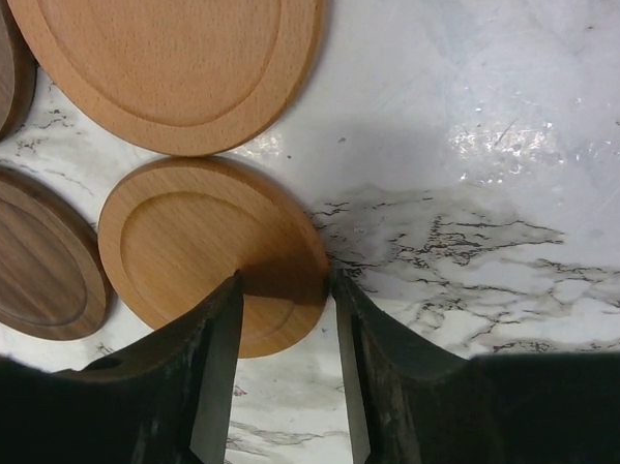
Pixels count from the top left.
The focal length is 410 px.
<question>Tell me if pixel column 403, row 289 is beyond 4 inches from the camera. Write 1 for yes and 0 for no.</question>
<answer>1</answer>
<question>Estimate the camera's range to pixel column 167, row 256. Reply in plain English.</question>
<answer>The camera is 6 inches from pixel column 167, row 256.</answer>
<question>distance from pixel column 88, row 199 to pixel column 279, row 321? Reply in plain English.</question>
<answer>~3 inches</answer>
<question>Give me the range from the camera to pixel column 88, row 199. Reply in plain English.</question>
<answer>Maybe 6 inches.</answer>
